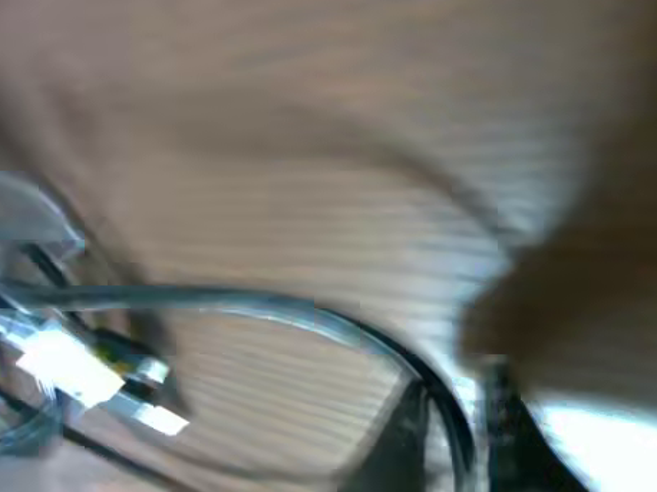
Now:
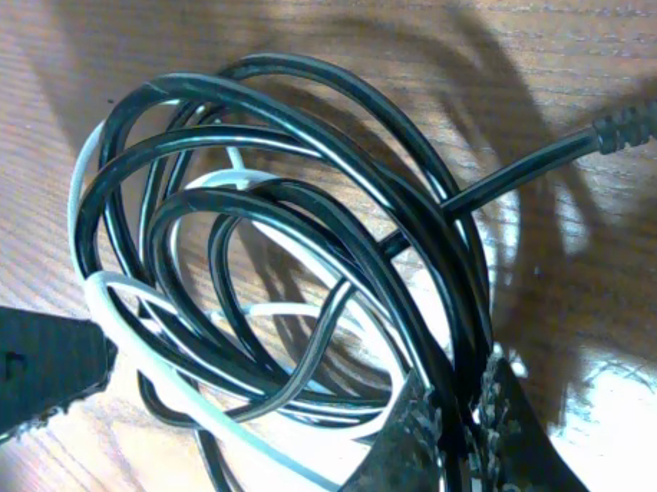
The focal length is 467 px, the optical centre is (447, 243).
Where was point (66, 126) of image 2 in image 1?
out of view
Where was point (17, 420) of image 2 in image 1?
out of view
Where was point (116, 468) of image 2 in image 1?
out of view
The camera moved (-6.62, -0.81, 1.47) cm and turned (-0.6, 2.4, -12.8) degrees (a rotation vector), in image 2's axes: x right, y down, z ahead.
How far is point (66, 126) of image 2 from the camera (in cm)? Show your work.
Match in image 1: out of view, so can't triangulate
Estimated depth ≈ 18.5 cm
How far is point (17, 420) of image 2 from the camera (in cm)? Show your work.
Match in image 1: out of view, so can't triangulate
Estimated depth ≈ 10.2 cm
